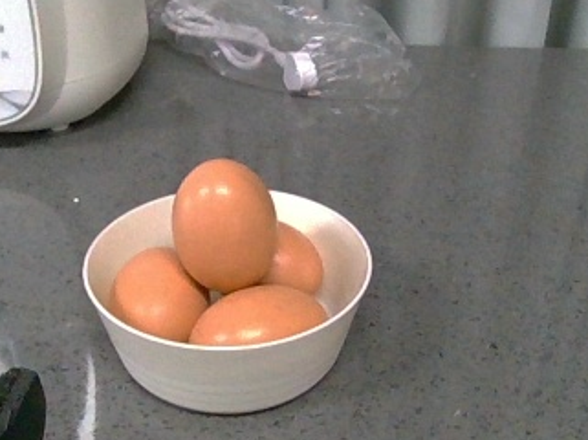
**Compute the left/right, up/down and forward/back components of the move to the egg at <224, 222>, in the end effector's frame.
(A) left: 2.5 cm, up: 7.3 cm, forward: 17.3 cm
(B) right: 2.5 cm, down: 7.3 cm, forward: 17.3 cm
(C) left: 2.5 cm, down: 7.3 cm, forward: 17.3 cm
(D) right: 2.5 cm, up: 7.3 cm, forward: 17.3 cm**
(C)

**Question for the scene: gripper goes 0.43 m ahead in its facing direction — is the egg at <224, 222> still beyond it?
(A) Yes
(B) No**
(B)

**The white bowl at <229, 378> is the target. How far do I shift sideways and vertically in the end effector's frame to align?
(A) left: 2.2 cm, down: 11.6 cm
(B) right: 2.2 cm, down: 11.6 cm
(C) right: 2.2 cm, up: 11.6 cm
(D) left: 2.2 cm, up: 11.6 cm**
(A)

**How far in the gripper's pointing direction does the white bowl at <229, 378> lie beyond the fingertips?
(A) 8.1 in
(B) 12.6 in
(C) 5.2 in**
(C)

